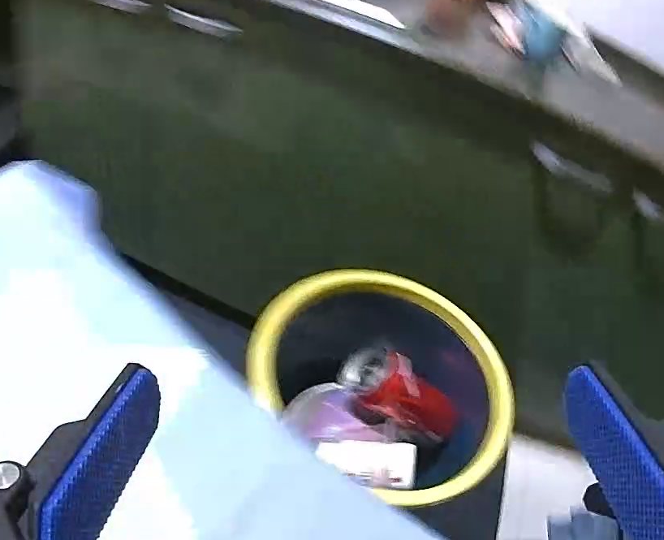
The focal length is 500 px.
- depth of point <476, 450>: 41.1 centimetres
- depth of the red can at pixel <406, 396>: 46.0 centimetres
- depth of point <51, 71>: 88.7 centimetres
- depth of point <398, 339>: 52.0 centimetres
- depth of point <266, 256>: 102.1 centimetres
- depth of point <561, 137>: 65.4 centimetres
